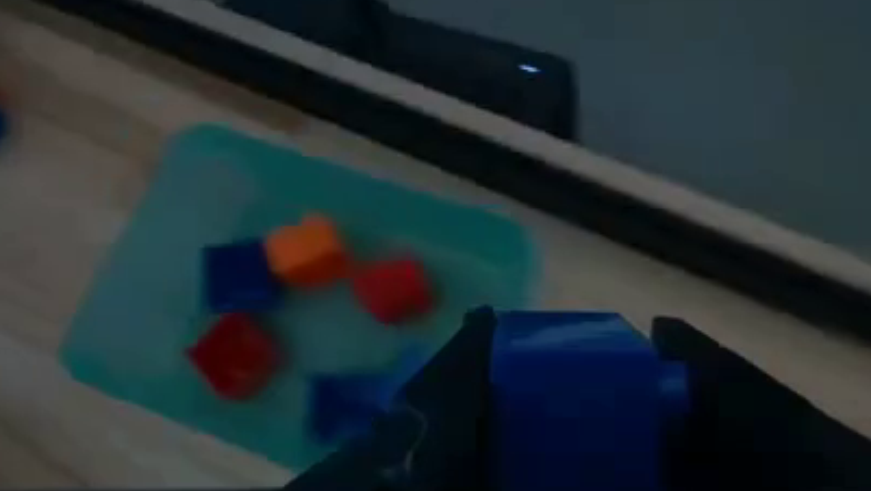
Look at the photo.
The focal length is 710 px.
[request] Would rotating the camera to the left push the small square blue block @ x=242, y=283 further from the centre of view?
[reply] No
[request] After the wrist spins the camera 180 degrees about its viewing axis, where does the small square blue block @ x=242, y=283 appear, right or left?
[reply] Right
